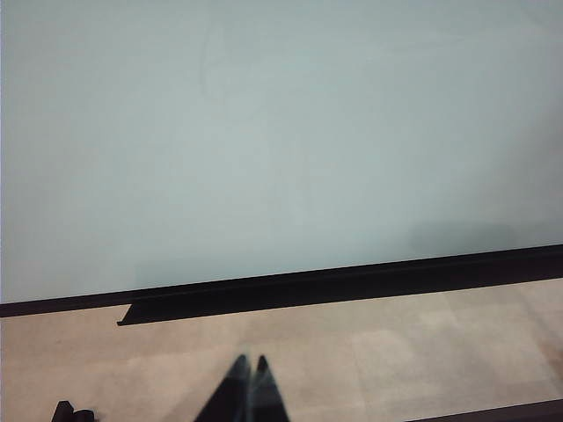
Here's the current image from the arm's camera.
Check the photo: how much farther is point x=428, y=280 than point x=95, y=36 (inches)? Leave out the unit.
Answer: 5.7
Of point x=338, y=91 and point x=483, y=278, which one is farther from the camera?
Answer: point x=483, y=278
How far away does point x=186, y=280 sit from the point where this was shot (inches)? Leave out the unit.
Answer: 23.5
